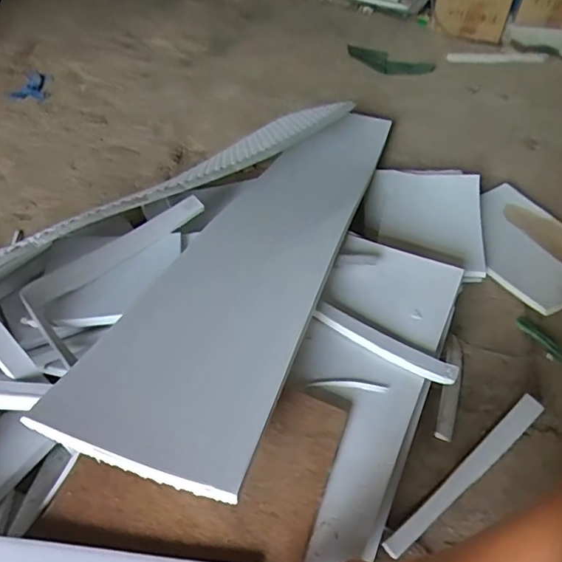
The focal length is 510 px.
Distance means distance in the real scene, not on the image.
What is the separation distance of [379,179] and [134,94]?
54.7 cm

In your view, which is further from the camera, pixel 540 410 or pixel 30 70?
pixel 30 70

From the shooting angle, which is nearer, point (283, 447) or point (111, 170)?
point (283, 447)

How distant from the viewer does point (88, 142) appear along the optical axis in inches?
37.84

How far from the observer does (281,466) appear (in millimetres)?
499

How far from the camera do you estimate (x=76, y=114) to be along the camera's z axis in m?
1.008

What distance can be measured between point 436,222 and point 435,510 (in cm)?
57.4

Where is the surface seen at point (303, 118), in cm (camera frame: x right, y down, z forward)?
(4.3, -30.3, 94.5)

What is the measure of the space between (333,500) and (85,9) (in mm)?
1169

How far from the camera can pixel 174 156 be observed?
949mm

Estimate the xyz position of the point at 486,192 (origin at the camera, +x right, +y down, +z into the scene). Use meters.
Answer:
(0.383, -0.166, 0.951)

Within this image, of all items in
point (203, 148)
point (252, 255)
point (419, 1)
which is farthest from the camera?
point (419, 1)

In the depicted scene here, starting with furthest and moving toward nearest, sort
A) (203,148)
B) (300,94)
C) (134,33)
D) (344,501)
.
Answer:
1. (134,33)
2. (300,94)
3. (203,148)
4. (344,501)

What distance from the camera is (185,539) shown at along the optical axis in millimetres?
456

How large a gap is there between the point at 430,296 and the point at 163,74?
0.821 metres

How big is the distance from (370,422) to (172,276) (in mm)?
354

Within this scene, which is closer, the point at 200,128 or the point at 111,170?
the point at 111,170

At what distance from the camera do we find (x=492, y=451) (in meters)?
0.626

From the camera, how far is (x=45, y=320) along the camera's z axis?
0.581 m

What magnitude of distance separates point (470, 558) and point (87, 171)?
2.707ft

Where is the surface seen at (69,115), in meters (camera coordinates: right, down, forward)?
(-0.420, -0.328, 1.004)

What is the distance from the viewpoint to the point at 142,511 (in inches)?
18.33

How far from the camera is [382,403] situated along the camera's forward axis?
22.43 inches
